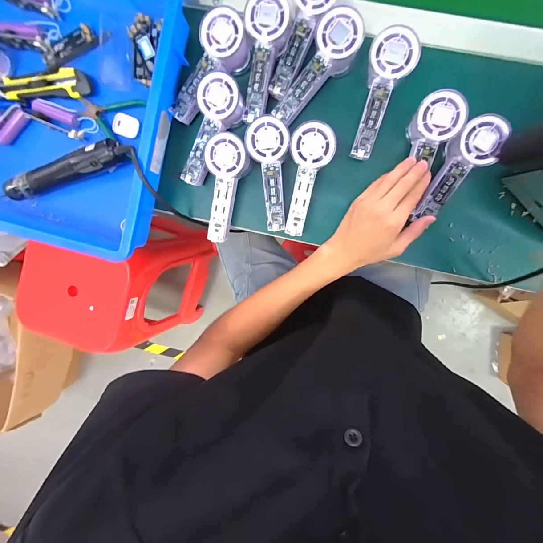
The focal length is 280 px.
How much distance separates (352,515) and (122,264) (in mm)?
738

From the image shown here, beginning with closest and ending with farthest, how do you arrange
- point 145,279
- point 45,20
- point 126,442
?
point 126,442 < point 45,20 < point 145,279

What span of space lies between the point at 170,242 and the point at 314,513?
1.005 meters

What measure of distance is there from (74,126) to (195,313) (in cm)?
88.6

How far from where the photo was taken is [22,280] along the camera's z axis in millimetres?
797

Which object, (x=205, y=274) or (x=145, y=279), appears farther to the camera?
(x=205, y=274)

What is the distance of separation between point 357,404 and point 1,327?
170.6cm

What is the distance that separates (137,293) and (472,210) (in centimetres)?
78.0

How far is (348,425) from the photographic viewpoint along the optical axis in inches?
8.04

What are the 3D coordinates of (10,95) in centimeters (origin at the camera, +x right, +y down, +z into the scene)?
(-40.5, -27.5, 43.3)

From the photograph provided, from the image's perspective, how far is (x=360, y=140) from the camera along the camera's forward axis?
14.26 inches

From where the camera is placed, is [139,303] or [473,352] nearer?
[139,303]

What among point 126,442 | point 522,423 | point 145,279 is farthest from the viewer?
point 145,279

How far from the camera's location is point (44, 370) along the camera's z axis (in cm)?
119.8

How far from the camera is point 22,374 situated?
1.114 m

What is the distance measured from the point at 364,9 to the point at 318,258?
34.4 centimetres

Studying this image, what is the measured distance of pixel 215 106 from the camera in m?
0.362

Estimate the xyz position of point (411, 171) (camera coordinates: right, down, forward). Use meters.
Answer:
(0.178, -0.128, 0.341)

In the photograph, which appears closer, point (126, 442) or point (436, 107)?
point (126, 442)

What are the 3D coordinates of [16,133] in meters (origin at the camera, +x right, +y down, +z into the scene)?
(-0.407, -0.223, 0.451)

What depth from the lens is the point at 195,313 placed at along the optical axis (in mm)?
1226

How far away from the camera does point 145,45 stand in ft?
1.307

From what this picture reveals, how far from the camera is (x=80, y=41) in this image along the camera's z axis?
0.415 metres
